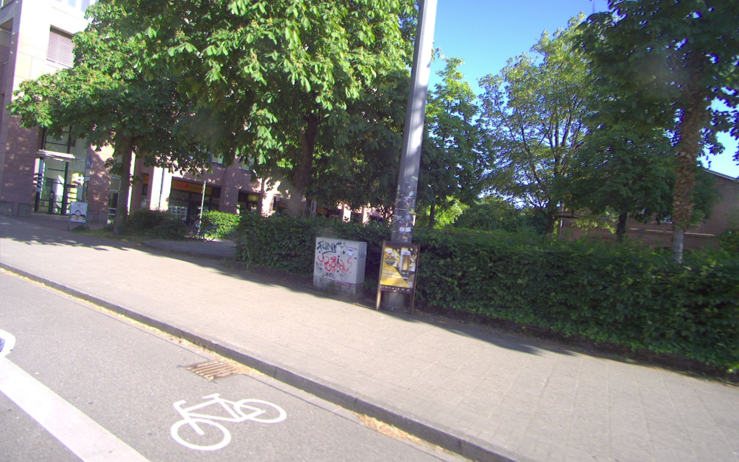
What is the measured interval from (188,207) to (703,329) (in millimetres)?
33097

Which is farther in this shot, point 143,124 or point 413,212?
point 143,124

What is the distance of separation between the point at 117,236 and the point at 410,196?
14.2 metres

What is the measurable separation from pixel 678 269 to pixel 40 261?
41.3 ft

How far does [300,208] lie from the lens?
430 inches

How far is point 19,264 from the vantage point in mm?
8100

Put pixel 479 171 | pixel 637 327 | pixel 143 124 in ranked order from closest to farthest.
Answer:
pixel 637 327 → pixel 143 124 → pixel 479 171

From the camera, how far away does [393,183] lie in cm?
1045

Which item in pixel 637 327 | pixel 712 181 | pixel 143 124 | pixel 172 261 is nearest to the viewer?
pixel 637 327

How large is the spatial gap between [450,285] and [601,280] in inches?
97.3

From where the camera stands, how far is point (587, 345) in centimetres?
591

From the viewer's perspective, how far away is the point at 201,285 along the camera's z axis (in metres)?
7.63

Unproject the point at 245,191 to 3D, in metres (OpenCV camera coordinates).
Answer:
(-11.06, -4.23, 33.42)

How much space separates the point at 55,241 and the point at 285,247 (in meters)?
8.76

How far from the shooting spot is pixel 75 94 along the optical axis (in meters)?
13.3

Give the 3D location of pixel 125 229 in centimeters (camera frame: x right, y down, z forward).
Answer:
(-1037, -50, 1600)

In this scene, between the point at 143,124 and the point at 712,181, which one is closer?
the point at 143,124

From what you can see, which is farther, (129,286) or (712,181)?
(712,181)

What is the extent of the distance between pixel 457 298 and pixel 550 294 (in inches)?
64.5

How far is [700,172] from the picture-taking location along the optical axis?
6.57 metres

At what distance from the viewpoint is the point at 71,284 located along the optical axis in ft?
21.9

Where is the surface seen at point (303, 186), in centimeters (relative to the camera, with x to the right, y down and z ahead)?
(-192, -150, 1074)

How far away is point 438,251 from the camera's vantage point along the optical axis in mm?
7644
